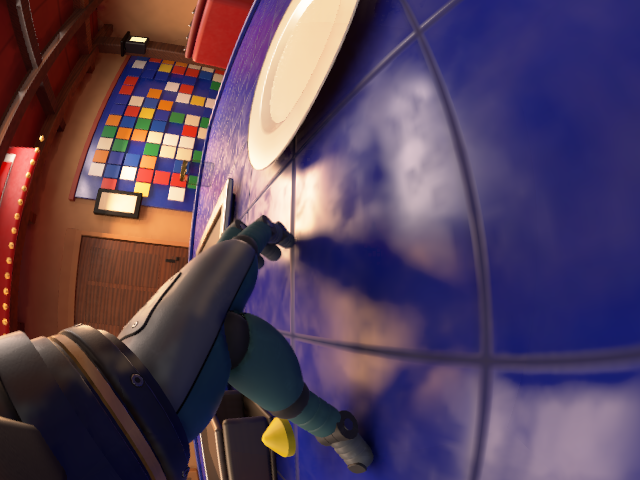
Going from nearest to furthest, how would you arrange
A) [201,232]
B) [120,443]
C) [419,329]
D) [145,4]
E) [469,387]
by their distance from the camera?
1. [120,443]
2. [469,387]
3. [419,329]
4. [201,232]
5. [145,4]

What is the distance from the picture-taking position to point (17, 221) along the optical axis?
1417mm

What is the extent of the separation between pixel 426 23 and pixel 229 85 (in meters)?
1.370

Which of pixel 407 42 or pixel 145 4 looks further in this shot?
pixel 145 4

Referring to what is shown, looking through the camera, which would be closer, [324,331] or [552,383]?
[552,383]

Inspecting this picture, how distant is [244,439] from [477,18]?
1.150ft

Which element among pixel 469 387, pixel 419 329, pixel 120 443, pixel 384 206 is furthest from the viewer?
pixel 384 206

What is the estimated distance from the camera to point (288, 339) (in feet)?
0.719

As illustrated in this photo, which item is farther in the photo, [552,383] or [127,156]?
[127,156]

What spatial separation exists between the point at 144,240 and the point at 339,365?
3.517m

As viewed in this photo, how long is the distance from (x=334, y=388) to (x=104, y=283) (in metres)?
3.561

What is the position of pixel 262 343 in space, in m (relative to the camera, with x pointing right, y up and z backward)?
(-0.021, -0.037, -0.093)

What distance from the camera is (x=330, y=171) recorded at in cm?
18.7

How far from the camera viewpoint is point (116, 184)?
113.58 inches

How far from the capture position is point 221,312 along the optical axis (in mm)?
90

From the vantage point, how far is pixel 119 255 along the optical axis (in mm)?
2738

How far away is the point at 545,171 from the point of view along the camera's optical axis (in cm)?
6.5

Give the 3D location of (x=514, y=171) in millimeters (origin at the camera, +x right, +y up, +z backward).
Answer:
(65, 23, -75)

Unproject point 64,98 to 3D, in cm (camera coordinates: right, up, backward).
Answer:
(-347.9, 192.7, -225.9)

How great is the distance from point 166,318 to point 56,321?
154.07 inches

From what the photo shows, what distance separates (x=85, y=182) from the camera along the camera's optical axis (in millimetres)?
2654

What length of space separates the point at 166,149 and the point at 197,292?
4.014 meters

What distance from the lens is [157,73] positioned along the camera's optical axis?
3367mm
